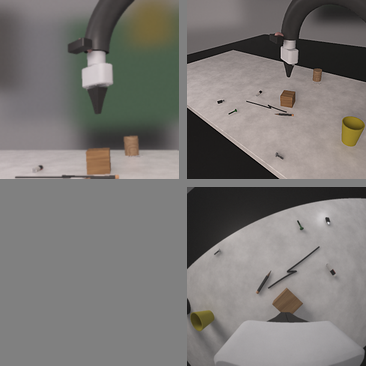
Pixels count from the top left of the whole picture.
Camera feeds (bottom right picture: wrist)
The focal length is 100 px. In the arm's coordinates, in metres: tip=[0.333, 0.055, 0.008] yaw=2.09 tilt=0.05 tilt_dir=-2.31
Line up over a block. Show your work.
Block: pixel (287, 302)
Going straight down, the gripper lands at: (283, 303)
Gap right in the picture: about 0.007 m
Gap up in the picture: about 0.003 m
Picture right, in the arm's axes = (cos(yaw), sin(yaw)) = (cos(2.09), sin(2.09)) = (-0.496, 0.868)
Picture up, in the arm's axes = (-sin(yaw), cos(yaw)) = (-0.868, -0.496)
Move = gap right * picture right + gap up * picture up = 0.007 * (-0.496, 0.868) + 0.003 * (-0.868, -0.496) = (-0.006, 0.005) m
Target = tip + move = (0.333, 0.055) + (-0.006, 0.005) = (0.327, 0.060) m
Distance to move = sqrt((-0.006)^2 + 0.005^2) = 0.008 m
Lined up already (within 0.02 m)? 0.008 < 0.02, so yes
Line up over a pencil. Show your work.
Pencil: pixel (263, 283)
Going straight down, the gripper lands at: (283, 303)
Gap right in the picture: about -0.065 m
Gap up in the picture: about 0.049 m
Picture right, in the arm's axes = (cos(yaw), sin(yaw)) = (cos(2.09), sin(2.09)) = (-0.496, 0.868)
Picture up, in the arm's axes = (-sin(yaw), cos(yaw)) = (-0.868, -0.496)
Move = gap right * picture right + gap up * picture up = -0.065 * (-0.496, 0.868) + 0.049 * (-0.868, -0.496) = (-0.010, -0.081) m
Target = tip + move = (0.333, 0.055) + (-0.010, -0.081) = (0.323, -0.026) m
Distance to move = sqrt((-0.010)^2 + (-0.081)^2) = 0.082 m
Lined up already (within 0.02 m)? 0.082 >= 0.02, so no
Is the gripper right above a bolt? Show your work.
Bolt: pixel (300, 226)
Going straight down, the gripper lands at: (283, 303)
Gap right in the picture: about 0.050 m
Gap up in the picture: about 0.253 m
Picture right, in the arm's axes = (cos(yaw), sin(yaw)) = (cos(2.09), sin(2.09)) = (-0.496, 0.868)
Picture up, in the arm's axes = (-sin(yaw), cos(yaw)) = (-0.868, -0.496)
Move = gap right * picture right + gap up * picture up = 0.050 * (-0.496, 0.868) + 0.253 * (-0.868, -0.496) = (-0.244, -0.082) m
Target = tip + move = (0.333, 0.055) + (-0.244, -0.082) = (0.089, -0.027) m
Distance to move = sqrt((-0.244)^2 + (-0.082)^2) = 0.257 m
Lined up (within 0.02 m)? 0.257 >= 0.02, so no
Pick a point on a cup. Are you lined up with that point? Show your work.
Cup: pixel (204, 318)
Going straight down, the gripper lands at: (283, 303)
Gap right in the picture: about -0.265 m
Gap up in the picture: about -0.082 m
Picture right, in the arm's axes = (cos(yaw), sin(yaw)) = (cos(2.09), sin(2.09)) = (-0.496, 0.868)
Picture up, in the arm's axes = (-sin(yaw), cos(yaw)) = (-0.868, -0.496)
Move = gap right * picture right + gap up * picture up = -0.265 * (-0.496, 0.868) + (-0.082) * (-0.868, -0.496) = (0.203, -0.189) m
Target = tip + move = (0.333, 0.055) + (0.203, -0.189) = (0.536, -0.134) m
Distance to move = sqrt(0.203^2 + (-0.189)^2) = 0.277 m
Lined up (within 0.02 m)? 0.277 >= 0.02, so no
